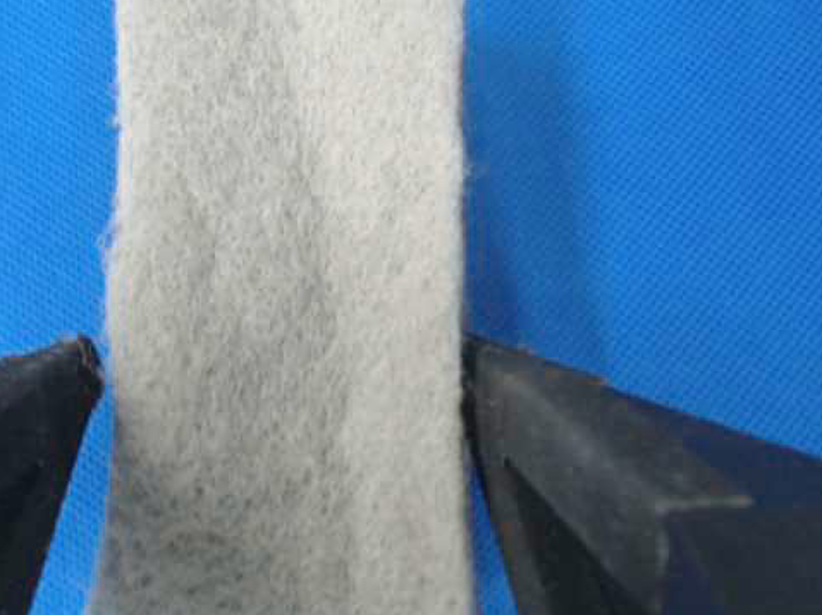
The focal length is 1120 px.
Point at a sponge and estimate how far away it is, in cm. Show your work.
Pixel: (253, 174)
Endpoints: (107, 297), (460, 297)
Apparent span = 460 − 107 = 353 px
True span ≈ 5.1 cm
Depth = focal length × true span ÷ apparent span = 1120 × 5.1 ÷ 353 = 16.2 cm
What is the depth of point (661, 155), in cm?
19.6
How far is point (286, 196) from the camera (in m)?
0.164
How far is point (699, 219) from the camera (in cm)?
19.3
